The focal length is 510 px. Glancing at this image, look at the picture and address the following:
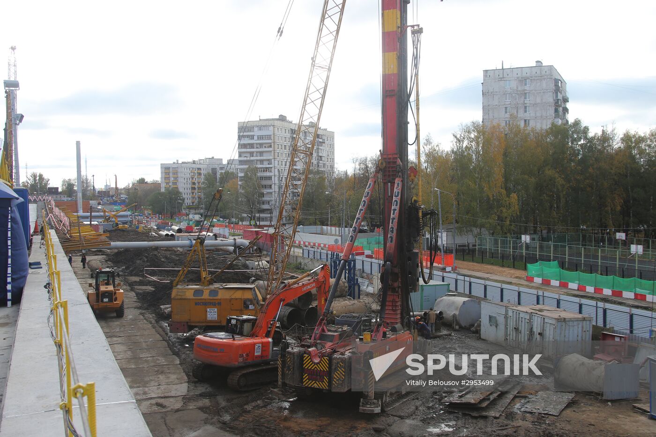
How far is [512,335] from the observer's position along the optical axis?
19.2 metres

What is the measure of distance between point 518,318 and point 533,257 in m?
27.7

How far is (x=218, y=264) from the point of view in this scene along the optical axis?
46000 millimetres

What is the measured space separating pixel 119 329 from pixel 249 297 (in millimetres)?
6634

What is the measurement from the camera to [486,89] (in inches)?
2835

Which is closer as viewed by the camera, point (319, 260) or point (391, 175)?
point (391, 175)

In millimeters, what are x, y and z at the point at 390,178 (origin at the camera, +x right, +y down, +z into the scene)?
(1959, -1257, 16109)

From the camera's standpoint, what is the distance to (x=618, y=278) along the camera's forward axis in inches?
1160

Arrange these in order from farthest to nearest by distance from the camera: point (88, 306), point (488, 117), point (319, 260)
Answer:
point (488, 117) > point (319, 260) > point (88, 306)

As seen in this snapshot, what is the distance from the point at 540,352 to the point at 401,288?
5949mm

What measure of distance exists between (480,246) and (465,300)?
1184 inches

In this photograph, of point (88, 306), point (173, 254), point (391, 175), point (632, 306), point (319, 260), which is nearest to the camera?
point (88, 306)

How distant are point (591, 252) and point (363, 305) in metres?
24.0

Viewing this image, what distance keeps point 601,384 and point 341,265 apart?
784 cm

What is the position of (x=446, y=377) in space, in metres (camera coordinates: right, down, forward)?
(3.63, 4.89, 15.67)

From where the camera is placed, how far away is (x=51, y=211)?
61.3 m

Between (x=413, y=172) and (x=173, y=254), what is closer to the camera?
(x=413, y=172)

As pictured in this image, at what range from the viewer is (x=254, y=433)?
12078 millimetres

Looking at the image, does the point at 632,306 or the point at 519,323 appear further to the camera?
the point at 632,306

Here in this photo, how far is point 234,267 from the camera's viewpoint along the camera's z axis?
138 ft

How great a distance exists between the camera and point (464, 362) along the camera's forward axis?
56.1ft

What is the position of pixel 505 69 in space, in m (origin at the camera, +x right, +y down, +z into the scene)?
(24.30, -20.41, 69.94)

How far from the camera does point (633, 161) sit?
185ft
